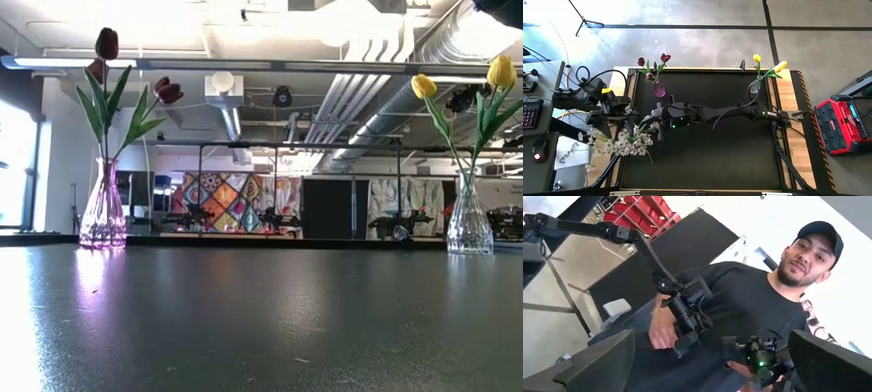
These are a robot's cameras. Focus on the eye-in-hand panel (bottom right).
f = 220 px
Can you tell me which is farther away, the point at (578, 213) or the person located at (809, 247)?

the point at (578, 213)

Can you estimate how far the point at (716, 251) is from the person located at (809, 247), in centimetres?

about 137.3 centimetres

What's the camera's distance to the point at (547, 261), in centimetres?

about 238.7 centimetres

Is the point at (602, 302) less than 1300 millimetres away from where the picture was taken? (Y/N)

N

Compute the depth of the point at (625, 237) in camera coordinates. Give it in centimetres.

about 67.9 centimetres

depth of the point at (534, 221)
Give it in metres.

about 0.737 metres

